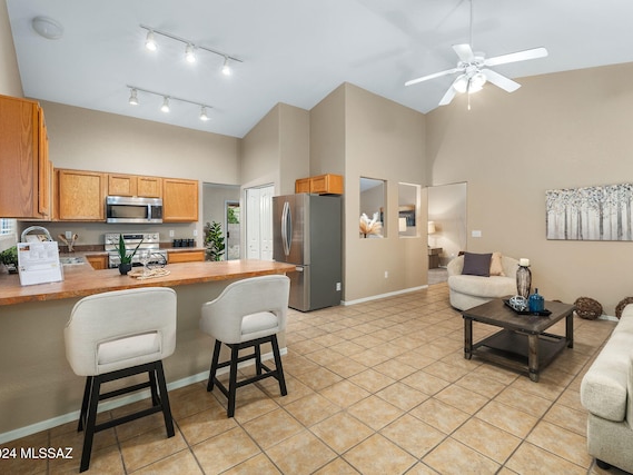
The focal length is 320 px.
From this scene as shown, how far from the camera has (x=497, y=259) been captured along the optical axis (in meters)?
4.96

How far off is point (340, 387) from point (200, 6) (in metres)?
3.92

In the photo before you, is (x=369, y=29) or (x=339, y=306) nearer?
(x=369, y=29)

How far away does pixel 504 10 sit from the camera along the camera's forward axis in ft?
10.8

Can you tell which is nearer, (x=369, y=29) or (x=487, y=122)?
(x=369, y=29)

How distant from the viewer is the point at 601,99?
13.6 ft

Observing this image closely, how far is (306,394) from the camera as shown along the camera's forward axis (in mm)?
2498

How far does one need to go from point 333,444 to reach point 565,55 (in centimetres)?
523

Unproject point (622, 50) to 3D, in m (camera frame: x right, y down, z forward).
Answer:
(3.75, -2.29, 3.73)

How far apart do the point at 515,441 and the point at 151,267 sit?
9.57 feet

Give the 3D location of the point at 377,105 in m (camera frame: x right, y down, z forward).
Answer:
(1.08, -2.31, 5.52)

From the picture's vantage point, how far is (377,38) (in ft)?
13.2

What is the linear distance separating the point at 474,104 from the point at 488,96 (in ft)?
0.81

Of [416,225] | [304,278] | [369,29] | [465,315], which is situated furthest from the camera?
[416,225]

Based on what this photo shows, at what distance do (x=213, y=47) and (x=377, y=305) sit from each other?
431cm

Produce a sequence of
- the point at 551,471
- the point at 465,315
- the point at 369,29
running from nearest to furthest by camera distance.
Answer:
the point at 551,471 → the point at 465,315 → the point at 369,29

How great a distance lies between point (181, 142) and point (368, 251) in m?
4.08

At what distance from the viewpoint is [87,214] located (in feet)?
17.2

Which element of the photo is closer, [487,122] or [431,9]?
[431,9]

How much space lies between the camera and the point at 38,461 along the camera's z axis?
1874 millimetres

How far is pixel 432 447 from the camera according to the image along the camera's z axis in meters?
1.87

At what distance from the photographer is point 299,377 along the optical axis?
2.77 metres

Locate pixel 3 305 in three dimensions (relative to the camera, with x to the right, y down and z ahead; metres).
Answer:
(-1.80, 0.39, 1.93)
